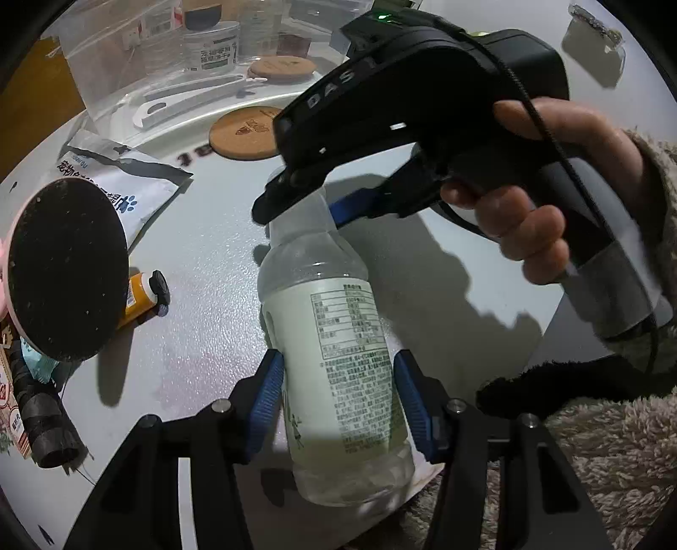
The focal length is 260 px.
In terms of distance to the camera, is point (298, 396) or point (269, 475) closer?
point (298, 396)

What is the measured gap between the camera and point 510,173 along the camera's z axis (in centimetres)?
7.9

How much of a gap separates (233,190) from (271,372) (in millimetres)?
166

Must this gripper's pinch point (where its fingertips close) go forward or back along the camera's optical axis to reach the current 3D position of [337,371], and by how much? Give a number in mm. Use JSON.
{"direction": "back", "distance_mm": 26}

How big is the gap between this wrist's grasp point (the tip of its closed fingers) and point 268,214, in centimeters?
8.8

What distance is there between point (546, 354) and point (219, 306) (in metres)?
0.316

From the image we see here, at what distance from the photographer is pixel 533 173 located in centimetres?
7.4

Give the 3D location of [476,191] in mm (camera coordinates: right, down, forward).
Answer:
(60, -43, 95)

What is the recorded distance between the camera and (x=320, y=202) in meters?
0.152

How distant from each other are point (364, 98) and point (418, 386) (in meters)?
0.108

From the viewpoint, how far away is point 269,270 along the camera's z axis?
129 millimetres

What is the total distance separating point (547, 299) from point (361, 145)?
29.4 cm

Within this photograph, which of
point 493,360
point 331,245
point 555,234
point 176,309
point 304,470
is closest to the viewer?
point 555,234

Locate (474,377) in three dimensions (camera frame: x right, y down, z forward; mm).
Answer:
(113, 71, 184)

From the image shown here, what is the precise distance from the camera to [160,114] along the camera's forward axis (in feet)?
0.659

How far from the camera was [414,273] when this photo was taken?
205mm

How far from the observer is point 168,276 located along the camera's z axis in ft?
0.528

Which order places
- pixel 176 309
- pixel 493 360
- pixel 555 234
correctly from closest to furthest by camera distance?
1. pixel 555 234
2. pixel 176 309
3. pixel 493 360

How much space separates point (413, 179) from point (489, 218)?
0.227ft

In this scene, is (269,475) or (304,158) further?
(269,475)

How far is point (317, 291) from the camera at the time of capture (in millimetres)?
116

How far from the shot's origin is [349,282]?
12.1 centimetres

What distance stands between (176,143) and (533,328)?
16.95 inches

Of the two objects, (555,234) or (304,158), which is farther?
(304,158)

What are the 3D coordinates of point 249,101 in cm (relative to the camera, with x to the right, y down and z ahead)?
(-10.9, -23.7, 25.0)

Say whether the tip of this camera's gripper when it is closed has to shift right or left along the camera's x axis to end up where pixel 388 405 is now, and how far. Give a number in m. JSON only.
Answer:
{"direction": "right", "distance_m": 0.023}

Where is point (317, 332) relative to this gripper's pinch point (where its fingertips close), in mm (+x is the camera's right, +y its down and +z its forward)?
(-8, -17, -20)
